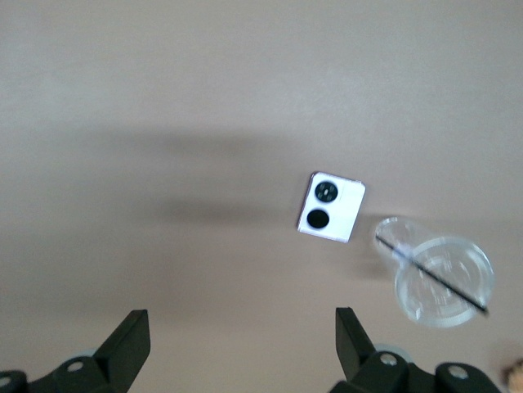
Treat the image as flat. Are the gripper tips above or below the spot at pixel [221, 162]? The gripper tips appear below the spot at pixel [221, 162] in the image.
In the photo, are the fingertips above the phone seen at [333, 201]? No.
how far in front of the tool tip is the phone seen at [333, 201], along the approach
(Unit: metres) About 0.278 metres along the axis.
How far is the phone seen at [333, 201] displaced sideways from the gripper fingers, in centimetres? About 11.0 centimetres to the right, I think.
